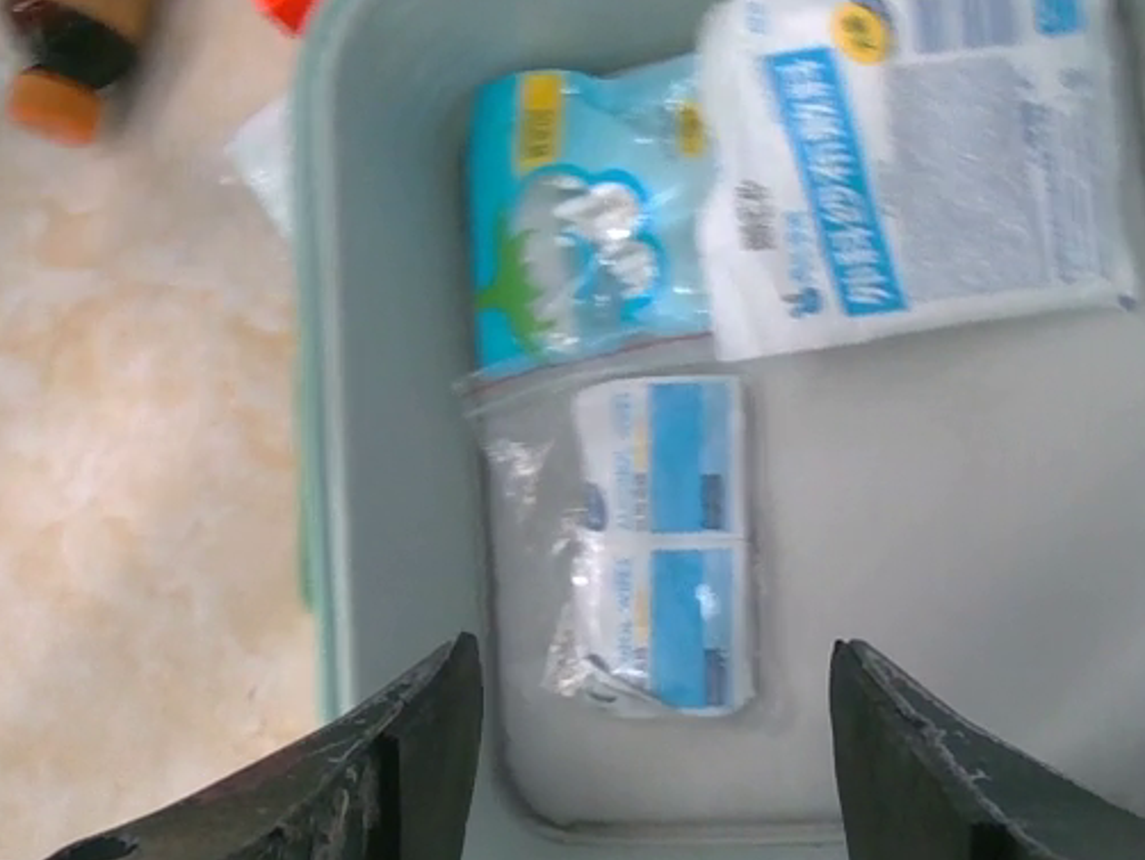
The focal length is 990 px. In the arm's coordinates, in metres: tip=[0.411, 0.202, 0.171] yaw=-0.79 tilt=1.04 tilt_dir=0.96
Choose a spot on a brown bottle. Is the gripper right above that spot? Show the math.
Brown bottle: pixel (51, 101)
Where the gripper would land: (797, 669)
Error right in the picture ≈ -0.275 m
Error up in the picture ≈ 0.207 m
Picture right, in the arm's axes = (cos(yaw), sin(yaw)) = (cos(-0.79), sin(-0.79)) = (0.704, -0.710)
Picture up, in the arm's axes = (-sin(yaw), cos(yaw)) = (0.710, 0.704)
Move = error right · picture right + error up · picture up = -0.275 · (0.704, -0.710) + 0.207 · (0.710, 0.704) = (-0.047, 0.341) m
New position = tip + move = (0.411, 0.202) + (-0.047, 0.341) = (0.364, 0.543) m
Length of the move = √((-0.047)² + 0.341²) = 0.344 m
Lined up (within 0.02 m)? 0.344 ≥ 0.02, so no
